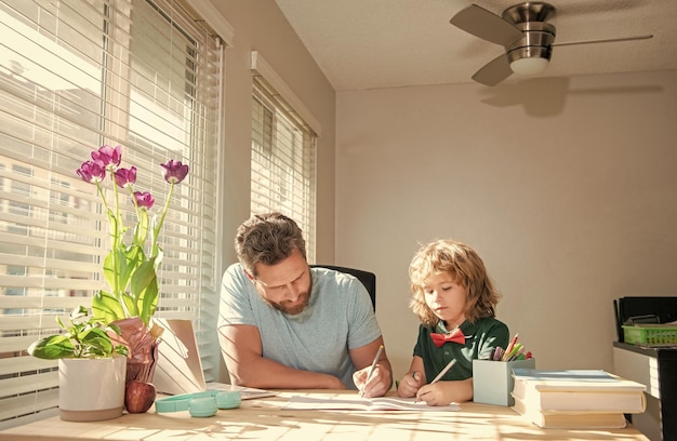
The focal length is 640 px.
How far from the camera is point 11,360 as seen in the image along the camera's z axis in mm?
1354

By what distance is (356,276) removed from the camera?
271 centimetres

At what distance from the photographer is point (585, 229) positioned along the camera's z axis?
412 centimetres

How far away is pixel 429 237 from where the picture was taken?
4.29 metres

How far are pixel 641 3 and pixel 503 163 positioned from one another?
1.38 metres

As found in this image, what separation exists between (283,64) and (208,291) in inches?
55.2

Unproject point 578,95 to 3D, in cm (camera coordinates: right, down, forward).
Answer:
(157, -82, 420)

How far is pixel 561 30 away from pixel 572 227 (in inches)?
51.5

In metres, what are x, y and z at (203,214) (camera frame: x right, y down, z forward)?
(-0.49, -0.02, 2.34)

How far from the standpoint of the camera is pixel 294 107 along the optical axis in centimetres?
341

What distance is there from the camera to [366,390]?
162 cm

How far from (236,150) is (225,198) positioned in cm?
22

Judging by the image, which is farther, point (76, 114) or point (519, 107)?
point (519, 107)

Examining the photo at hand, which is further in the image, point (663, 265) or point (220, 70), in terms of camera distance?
point (663, 265)

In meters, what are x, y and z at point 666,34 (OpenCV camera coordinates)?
(1.81, -1.03, 3.52)

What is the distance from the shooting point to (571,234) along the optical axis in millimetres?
4129

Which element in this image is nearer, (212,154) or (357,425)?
(357,425)

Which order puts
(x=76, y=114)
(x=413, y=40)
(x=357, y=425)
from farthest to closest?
(x=413, y=40), (x=76, y=114), (x=357, y=425)

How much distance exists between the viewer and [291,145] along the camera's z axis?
11.9ft

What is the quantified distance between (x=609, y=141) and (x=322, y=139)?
1.86 metres

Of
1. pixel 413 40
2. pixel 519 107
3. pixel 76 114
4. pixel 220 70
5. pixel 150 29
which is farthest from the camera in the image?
pixel 519 107

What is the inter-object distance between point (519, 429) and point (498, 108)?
133 inches

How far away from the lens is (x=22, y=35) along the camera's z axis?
1.39 meters
